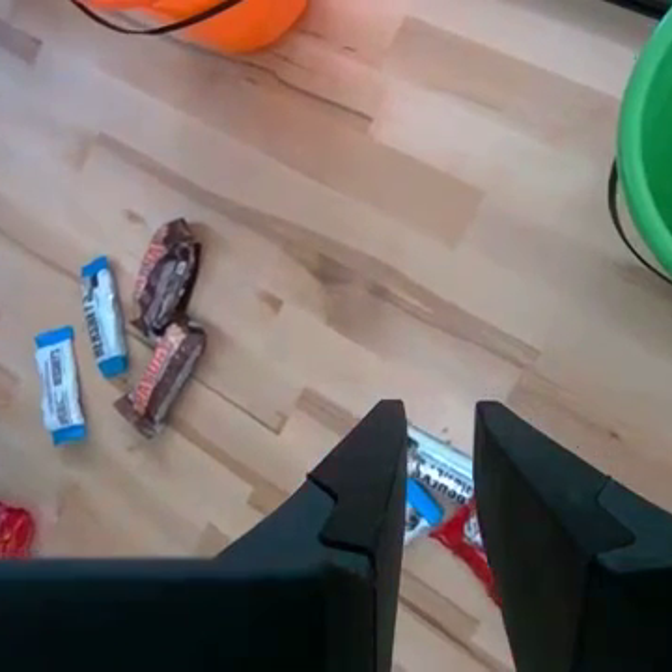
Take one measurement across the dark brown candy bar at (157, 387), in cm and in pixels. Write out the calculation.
Physical size ≈ 9.3 cm
Opposite edges: (132, 425), (198, 327)
Size in the image = √((198 - 132)² + (425 - 327)²) = 118 px
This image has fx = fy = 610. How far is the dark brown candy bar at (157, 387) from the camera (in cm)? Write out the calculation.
Distance = focal length · physical size / size in the image = 610 · 9.3 / 118 = 48.1 cm
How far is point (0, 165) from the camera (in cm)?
53.4
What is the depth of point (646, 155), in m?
0.27
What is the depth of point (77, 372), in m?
0.50
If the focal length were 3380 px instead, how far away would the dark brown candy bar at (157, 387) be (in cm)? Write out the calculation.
Distance = focal length · physical size / size in the image = 3380 · 9.3 / 118 = 266.4 cm
